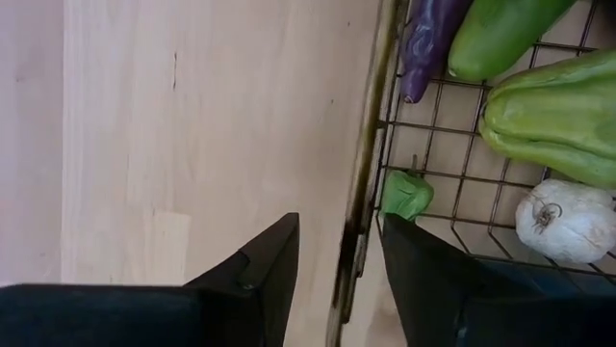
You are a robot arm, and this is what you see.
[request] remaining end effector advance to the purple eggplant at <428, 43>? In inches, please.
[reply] 3.7 in or so.
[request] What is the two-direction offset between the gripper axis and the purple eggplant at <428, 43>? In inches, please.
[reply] You'd move 2.2 in right and 2.6 in up.
